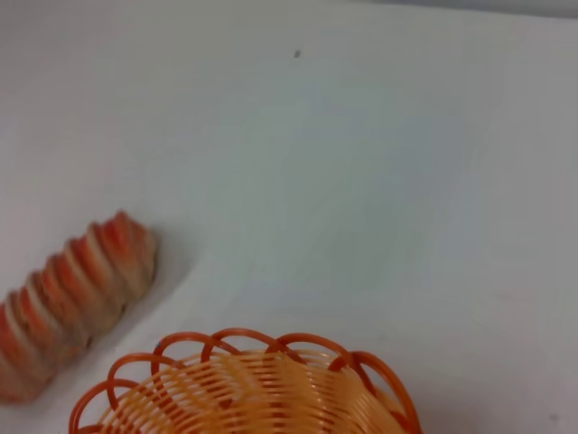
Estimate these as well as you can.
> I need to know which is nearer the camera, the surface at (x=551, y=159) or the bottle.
I don't see a bottle.
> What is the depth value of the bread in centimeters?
approximately 32.9 cm
